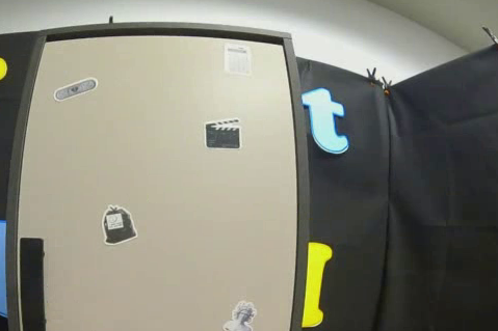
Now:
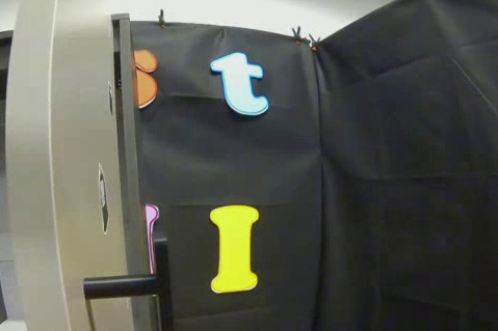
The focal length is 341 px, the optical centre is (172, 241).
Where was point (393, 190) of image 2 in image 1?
[456, 235]
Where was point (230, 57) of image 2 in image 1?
[316, 92]
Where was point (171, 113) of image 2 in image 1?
hidden
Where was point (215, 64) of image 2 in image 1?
[305, 98]
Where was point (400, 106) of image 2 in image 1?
[468, 156]
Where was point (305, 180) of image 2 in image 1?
[374, 221]
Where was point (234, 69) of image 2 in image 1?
[319, 104]
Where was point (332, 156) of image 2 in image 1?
[400, 200]
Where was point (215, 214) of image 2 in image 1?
hidden
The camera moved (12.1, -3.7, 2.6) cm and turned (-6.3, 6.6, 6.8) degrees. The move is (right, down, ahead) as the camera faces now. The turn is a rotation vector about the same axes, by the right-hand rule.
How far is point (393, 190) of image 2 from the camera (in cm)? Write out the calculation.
Same point in image 1: (456, 235)
Lens distortion: too large to triangulate
Estimated depth: about 82.2 cm
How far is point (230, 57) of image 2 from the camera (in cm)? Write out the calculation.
Same point in image 1: (316, 92)
Lens distortion: too large to triangulate
Estimated depth: about 100.7 cm
